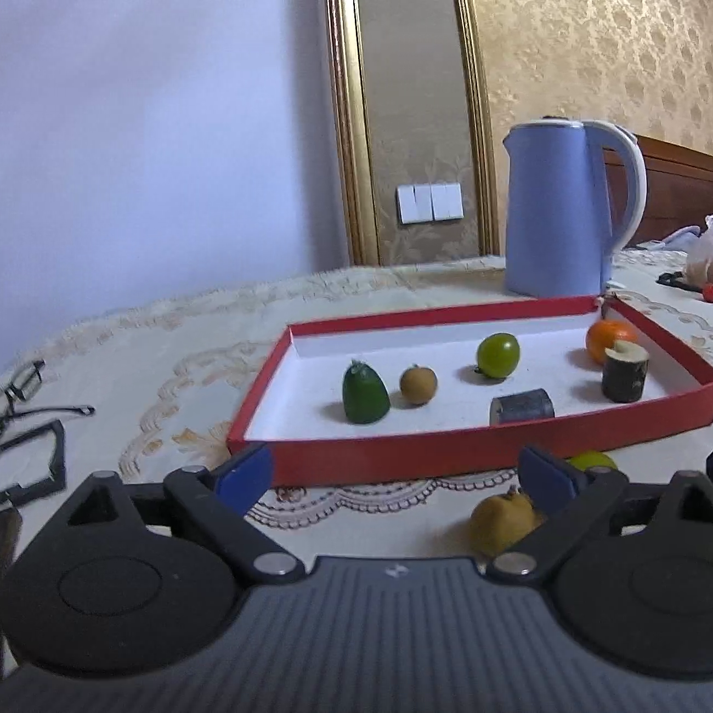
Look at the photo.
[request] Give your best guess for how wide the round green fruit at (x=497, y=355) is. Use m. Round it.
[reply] Around 0.03 m across.
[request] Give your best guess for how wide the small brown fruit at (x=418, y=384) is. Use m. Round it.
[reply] Around 0.03 m across.
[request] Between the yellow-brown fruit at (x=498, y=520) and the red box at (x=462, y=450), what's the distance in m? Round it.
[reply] Close to 0.05 m.
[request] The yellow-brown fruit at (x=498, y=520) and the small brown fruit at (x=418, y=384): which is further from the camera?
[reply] The small brown fruit sits farther back.
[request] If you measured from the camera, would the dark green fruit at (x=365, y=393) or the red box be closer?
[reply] The red box is nearer the lens.
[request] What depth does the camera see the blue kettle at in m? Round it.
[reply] It's roughly 0.45 m from the lens.
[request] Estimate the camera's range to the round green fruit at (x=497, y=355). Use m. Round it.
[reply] Its depth is about 0.30 m.
